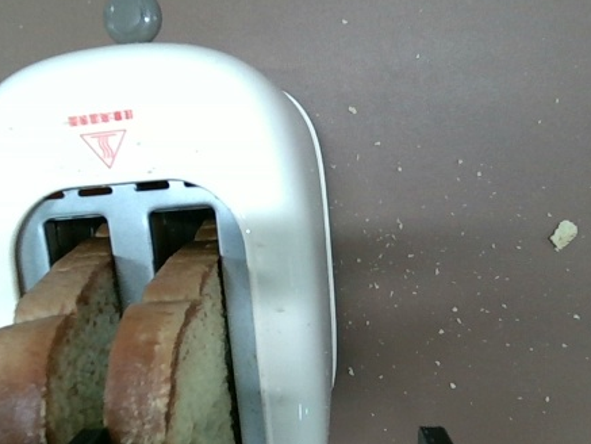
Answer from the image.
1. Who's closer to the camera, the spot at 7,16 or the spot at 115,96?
The spot at 115,96 is nearer.
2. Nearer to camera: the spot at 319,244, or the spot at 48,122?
The spot at 48,122 is the nearer one.
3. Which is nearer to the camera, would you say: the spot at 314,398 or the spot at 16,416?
The spot at 16,416, I think.
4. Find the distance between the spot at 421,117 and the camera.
33.7 cm from the camera.
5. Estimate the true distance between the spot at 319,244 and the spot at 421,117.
Estimated: 15.5 cm.
